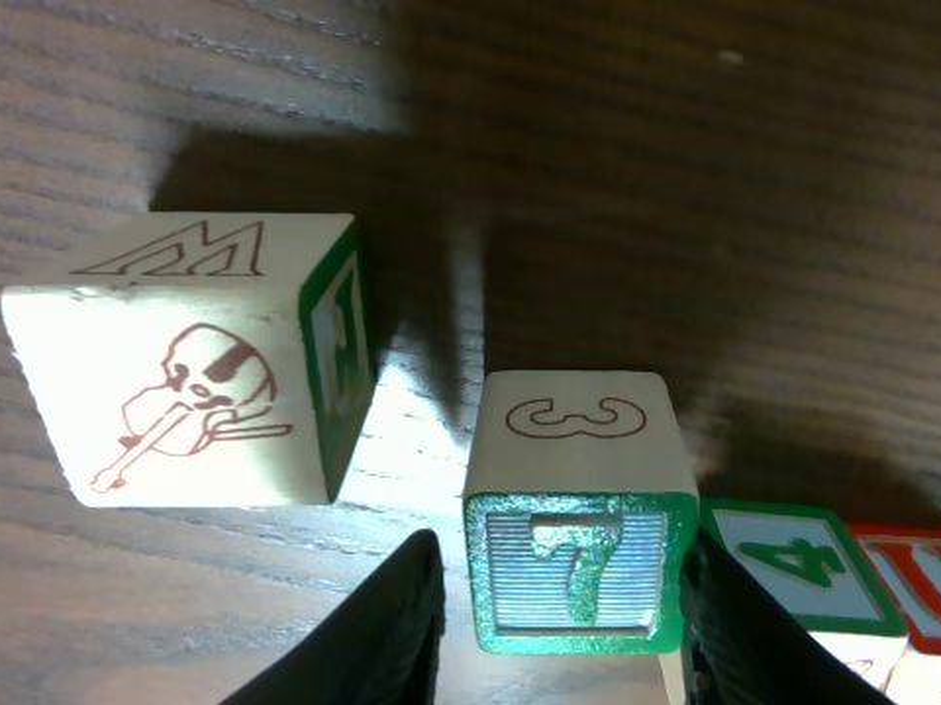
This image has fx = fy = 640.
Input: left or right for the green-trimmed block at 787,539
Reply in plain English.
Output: I'd say right.
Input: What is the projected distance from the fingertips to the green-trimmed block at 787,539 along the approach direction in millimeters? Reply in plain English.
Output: 16 mm ahead.
